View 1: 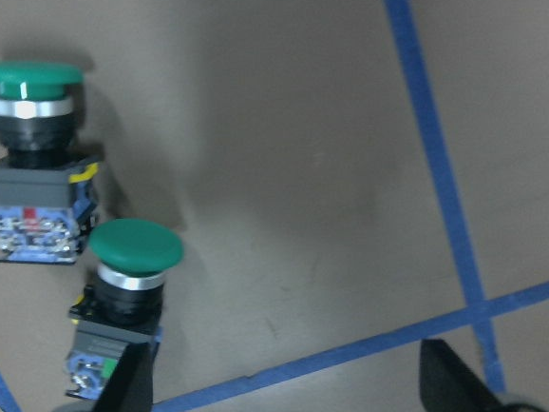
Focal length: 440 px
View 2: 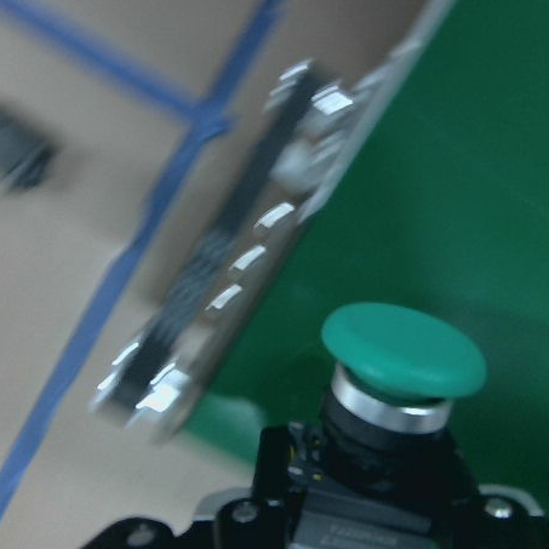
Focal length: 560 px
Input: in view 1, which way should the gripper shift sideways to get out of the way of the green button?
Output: right
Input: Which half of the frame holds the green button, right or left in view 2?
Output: right
